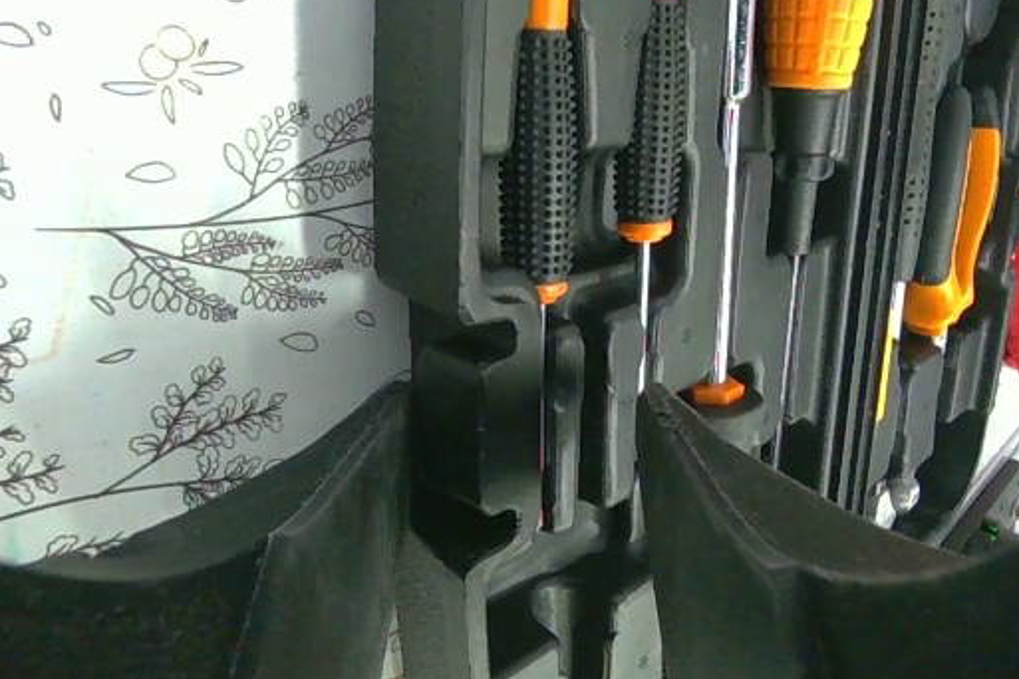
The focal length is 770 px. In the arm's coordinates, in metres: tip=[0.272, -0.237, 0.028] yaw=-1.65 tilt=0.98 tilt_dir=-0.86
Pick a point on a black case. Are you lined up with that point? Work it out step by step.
Black case: pixel (531, 644)
Spot straight below the gripper: (524, 395)
Gap right in the image ≈ -0.001 m
Gap up in the image ≈ -0.055 m
Image right, in the arm's axes = (cos(yaw), sin(yaw)) = (cos(-1.65), sin(-1.65)) = (-0.079, -0.997)
Image up, in the arm's axes = (-sin(yaw), cos(yaw)) = (0.997, -0.079)
Move = gap right × image right + gap up × image up = -0.001 × (-0.079, -0.997) + (-0.055) × (0.997, -0.079) = (-0.055, 0.005) m
Target = tip + move = (0.272, -0.237) + (-0.055, 0.005) = (0.217, -0.232) m
Distance to move = √((-0.055)² + 0.005²) = 0.055 m
Lined up (within 0.02 m)? 0.055 ≥ 0.02, so no
